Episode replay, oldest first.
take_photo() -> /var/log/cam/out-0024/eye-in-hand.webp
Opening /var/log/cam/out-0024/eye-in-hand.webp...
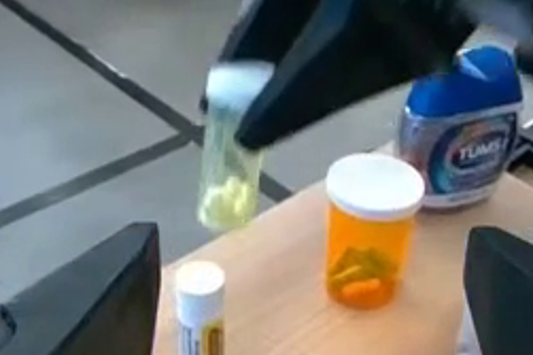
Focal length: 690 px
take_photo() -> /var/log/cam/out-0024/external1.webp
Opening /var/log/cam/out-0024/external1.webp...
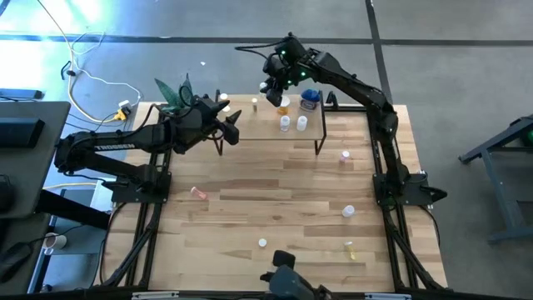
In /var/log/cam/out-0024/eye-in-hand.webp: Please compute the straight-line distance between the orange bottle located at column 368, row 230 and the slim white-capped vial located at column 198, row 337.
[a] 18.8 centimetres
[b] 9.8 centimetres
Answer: [b]
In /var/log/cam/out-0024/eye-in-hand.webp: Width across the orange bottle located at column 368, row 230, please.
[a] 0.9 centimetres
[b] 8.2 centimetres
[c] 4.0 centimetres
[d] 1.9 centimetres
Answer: [c]
